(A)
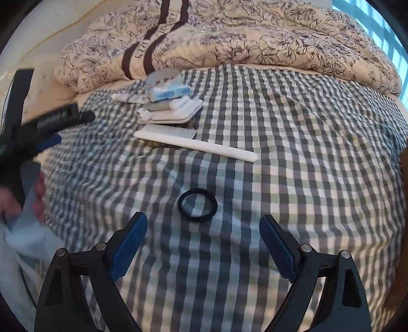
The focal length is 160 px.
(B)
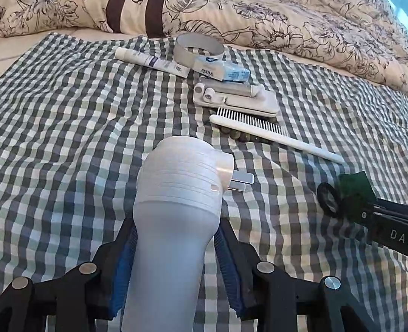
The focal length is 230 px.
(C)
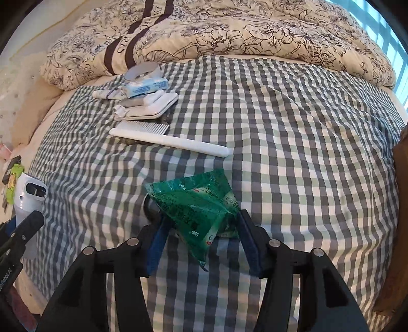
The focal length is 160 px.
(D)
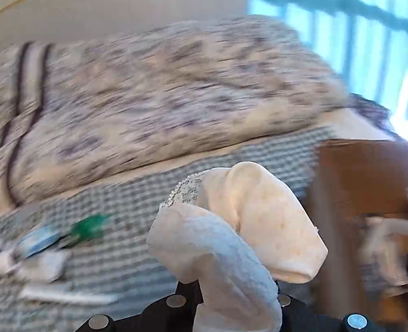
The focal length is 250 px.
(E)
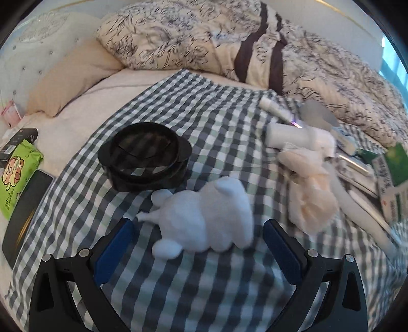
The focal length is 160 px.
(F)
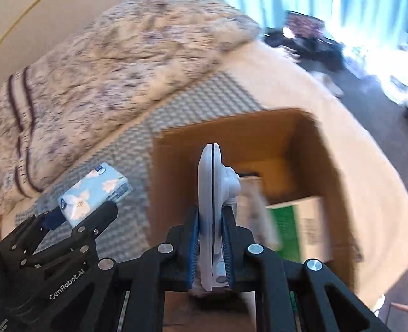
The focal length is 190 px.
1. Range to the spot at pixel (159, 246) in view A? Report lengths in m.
0.137 meters
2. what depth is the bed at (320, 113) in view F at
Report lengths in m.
0.372 meters
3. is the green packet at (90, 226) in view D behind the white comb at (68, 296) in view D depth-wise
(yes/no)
Yes
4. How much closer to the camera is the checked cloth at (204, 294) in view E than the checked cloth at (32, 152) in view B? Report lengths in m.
0.114 meters
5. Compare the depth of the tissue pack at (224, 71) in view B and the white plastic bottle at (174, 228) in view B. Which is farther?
The tissue pack
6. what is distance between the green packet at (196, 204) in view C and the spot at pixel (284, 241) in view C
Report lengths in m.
0.080 meters
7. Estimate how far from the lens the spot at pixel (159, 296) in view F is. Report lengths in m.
0.055 meters
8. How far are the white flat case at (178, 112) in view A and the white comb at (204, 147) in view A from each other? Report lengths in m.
0.070 meters
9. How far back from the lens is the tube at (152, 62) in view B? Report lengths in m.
0.311 meters
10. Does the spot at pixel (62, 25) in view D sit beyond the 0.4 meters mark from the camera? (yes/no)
Yes
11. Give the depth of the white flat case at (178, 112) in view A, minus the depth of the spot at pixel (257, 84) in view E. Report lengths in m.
-0.094 meters
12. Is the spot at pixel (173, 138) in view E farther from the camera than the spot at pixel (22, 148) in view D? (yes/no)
No
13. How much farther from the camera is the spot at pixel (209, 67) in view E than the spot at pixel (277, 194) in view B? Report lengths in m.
0.118 meters
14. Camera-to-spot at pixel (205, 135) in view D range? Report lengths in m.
0.537 meters
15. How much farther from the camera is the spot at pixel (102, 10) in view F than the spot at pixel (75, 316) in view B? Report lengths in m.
0.660 meters
